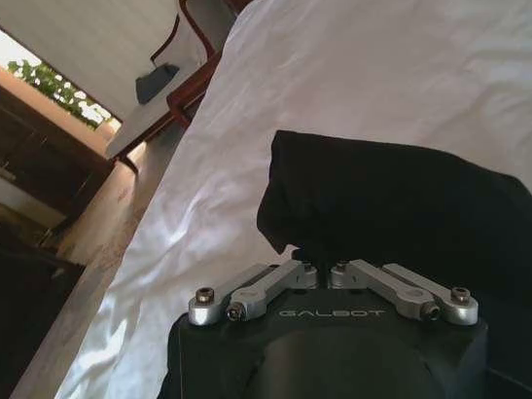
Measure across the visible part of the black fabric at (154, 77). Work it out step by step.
Physical span: about 43.9 cm
Edges: (137, 96), (168, 64)
Apparent span = sqrt((168 - 137)^2 + (96 - 64)^2) = 45 px
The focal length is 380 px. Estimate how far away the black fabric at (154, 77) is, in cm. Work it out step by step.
Distance = focal length * physical span / apparent span = 380 * 43.9 / 45 = 370.7 cm
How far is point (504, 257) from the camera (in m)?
0.204
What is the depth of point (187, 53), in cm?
350.8
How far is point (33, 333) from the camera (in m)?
2.806
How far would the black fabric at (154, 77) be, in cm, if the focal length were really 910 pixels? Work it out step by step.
Distance = focal length * physical span / apparent span = 910 * 43.9 / 45 = 887.8 cm
